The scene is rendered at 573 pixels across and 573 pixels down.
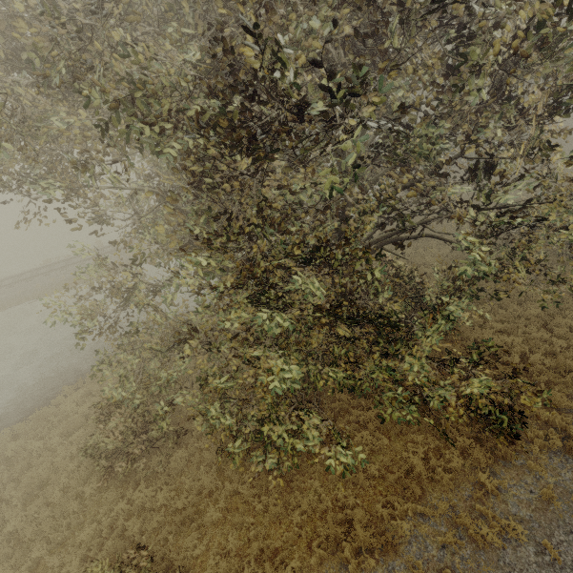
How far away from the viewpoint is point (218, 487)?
10291 millimetres

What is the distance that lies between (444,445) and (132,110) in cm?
1218

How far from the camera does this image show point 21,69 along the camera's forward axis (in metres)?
5.64

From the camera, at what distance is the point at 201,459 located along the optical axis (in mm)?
10693

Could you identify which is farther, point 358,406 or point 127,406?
point 358,406

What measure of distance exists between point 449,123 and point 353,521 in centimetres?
1054

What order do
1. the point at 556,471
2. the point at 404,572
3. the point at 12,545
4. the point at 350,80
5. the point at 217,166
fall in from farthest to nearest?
the point at 12,545 > the point at 556,471 > the point at 404,572 > the point at 217,166 > the point at 350,80

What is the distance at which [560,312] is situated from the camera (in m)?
13.7

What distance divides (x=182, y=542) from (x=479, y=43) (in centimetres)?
1358

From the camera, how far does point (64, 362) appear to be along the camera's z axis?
678 inches

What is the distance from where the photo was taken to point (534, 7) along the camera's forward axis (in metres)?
3.20

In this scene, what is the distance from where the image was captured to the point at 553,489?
8603 mm

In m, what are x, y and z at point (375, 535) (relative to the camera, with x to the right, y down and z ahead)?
(2.40, 6.78, 8.34)

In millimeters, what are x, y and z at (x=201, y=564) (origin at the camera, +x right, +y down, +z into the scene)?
(-2440, 7980, 8684)

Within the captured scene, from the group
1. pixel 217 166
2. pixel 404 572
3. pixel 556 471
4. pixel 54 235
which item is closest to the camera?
pixel 217 166

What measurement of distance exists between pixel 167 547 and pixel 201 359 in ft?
21.9

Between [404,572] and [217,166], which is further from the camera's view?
[404,572]

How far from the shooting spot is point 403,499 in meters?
9.15

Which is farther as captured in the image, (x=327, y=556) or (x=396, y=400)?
(x=327, y=556)

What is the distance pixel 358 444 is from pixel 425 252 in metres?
13.1

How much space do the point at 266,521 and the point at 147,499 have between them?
4110 millimetres

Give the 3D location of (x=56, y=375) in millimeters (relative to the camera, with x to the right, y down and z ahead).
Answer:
(-12584, 4855, 16451)

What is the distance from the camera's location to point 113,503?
33.3 feet
